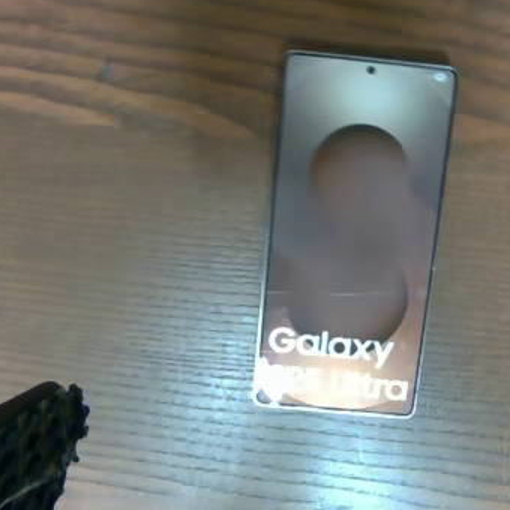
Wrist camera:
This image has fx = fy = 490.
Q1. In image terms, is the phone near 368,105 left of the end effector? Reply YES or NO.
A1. NO

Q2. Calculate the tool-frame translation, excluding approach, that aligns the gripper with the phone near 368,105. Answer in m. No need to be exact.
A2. right 0.03, up 0.03

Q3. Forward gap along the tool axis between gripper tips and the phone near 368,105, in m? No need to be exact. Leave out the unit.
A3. 0.15

